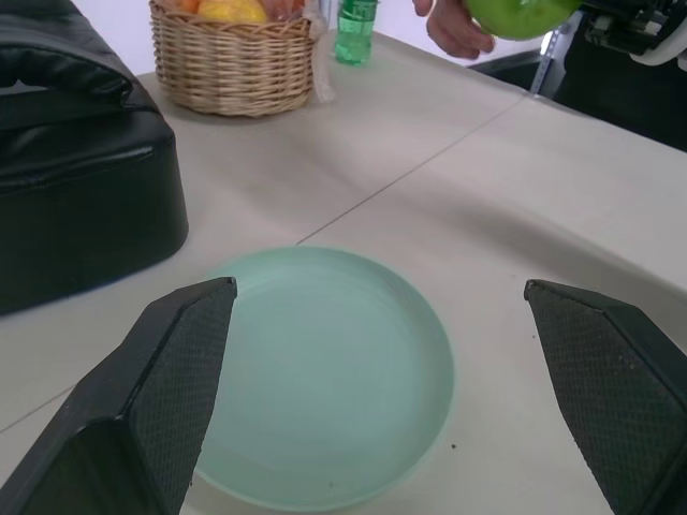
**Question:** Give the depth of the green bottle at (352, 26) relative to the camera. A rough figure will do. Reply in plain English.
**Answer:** Approximately 26 inches.

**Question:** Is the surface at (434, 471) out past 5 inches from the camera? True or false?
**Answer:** true

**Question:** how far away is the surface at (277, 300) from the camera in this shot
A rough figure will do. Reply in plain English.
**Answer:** I'd say 12 inches.

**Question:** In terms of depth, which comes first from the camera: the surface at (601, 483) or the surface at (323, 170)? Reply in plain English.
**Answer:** The surface at (601, 483) sits closer.

